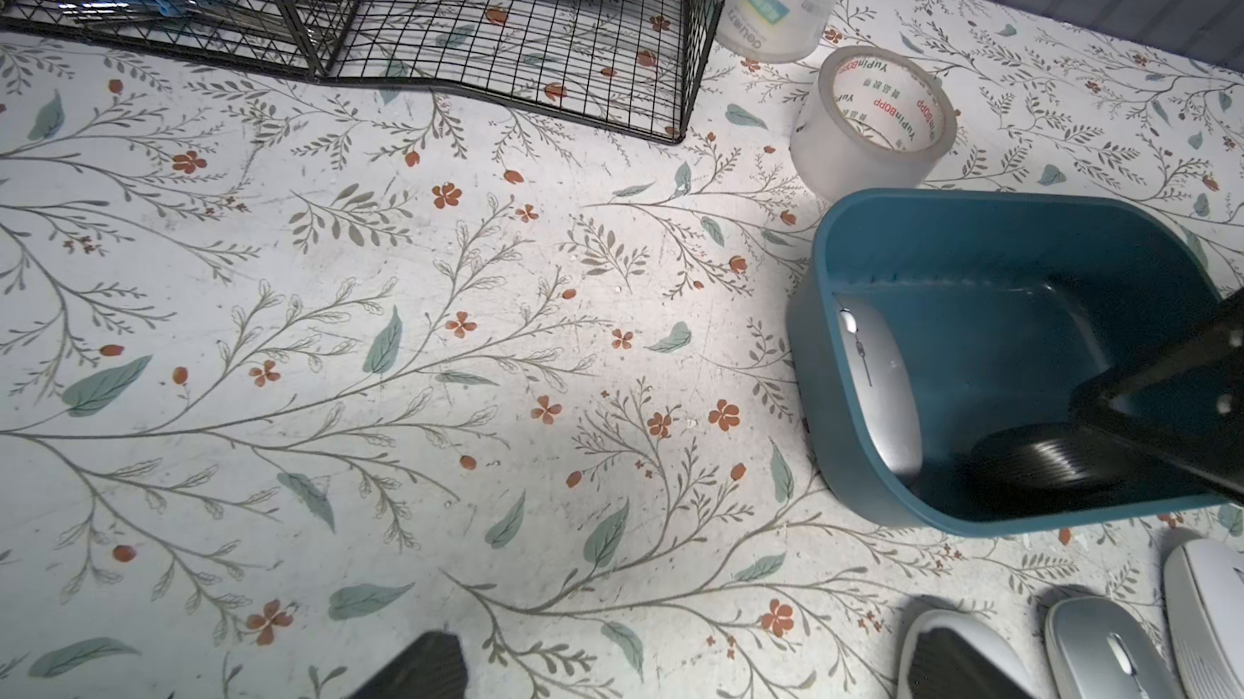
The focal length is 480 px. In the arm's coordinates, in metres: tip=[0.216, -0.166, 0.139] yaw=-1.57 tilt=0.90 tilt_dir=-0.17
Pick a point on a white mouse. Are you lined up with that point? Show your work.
White mouse: at (1242, 651)
Going straight down, the gripper lands at: (621, 625)
Gap right in the image ≈ 0.305 m
Gap up in the image ≈ -0.012 m
Image right, in the arm's axes = (cos(yaw), sin(yaw)) = (cos(-1.57), sin(-1.57)) = (0.001, -1.000)
Image up, in the arm's axes = (-sin(yaw), cos(yaw)) = (1.000, 0.001)
Move = gap right × image right + gap up × image up = 0.305 × (0.001, -1.000) + (-0.012) × (1.000, 0.001) = (-0.012, -0.305) m
Target = tip + move = (0.216, -0.166) + (-0.012, -0.305) = (0.204, -0.471) m
Length of the move = √((-0.012)² + (-0.305)²) = 0.305 m
Lined up (within 0.02 m)? 0.305 ≥ 0.02, so no
